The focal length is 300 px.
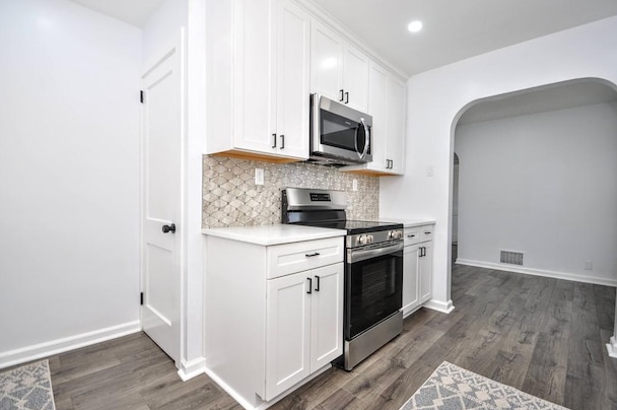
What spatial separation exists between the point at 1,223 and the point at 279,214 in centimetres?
182

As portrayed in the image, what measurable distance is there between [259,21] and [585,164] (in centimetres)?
493

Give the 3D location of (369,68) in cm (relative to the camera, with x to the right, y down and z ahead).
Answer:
(58, -129, 279)

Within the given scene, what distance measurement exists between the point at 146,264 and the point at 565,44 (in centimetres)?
395

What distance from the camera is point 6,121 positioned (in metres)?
1.93

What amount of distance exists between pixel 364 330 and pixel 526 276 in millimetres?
3746

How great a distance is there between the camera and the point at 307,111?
217 cm

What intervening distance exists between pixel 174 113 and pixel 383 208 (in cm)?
253

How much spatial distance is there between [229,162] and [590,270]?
518 cm

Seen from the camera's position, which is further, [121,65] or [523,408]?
[121,65]

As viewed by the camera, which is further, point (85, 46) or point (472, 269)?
point (472, 269)

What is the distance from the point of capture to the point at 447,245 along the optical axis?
3.09 m

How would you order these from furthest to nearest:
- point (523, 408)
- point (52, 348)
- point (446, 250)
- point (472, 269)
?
point (472, 269) > point (446, 250) > point (52, 348) > point (523, 408)

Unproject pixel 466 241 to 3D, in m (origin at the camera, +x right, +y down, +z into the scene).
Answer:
(2.82, 0.64, 5.26)

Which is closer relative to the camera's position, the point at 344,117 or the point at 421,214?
the point at 344,117

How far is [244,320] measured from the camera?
1.63 m

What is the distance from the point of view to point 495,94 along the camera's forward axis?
9.32 feet

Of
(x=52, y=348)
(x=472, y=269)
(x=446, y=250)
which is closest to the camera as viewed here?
(x=52, y=348)

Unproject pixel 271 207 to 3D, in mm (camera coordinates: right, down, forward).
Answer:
(-296, 21, 2362)

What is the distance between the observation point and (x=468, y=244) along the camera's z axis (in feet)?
17.2

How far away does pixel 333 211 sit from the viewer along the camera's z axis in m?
2.81

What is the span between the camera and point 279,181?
2.43m

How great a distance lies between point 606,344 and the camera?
232 cm
